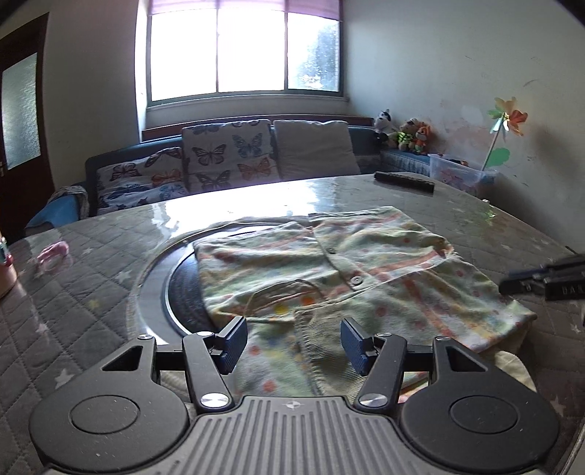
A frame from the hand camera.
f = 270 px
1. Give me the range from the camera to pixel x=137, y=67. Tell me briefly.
Close to 1.36 m.
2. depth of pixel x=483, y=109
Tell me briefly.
1.27 m, roughly.
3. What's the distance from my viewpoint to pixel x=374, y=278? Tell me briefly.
Somewhere near 0.29 m.
